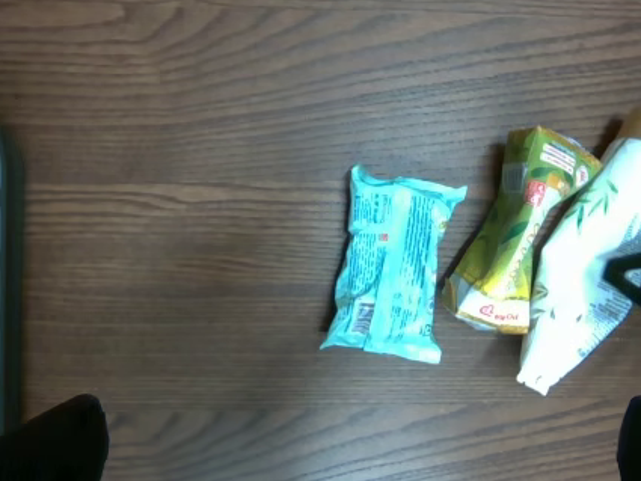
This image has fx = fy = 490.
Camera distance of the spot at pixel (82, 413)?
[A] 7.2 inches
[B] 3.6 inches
[B]

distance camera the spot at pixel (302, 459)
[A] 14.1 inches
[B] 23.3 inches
[A]

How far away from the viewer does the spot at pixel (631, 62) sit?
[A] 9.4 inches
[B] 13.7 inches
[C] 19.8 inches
[B]

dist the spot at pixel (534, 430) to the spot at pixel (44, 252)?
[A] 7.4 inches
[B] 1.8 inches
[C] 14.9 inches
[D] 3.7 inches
[C]

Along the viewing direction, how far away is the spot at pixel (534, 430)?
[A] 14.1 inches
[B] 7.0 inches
[A]

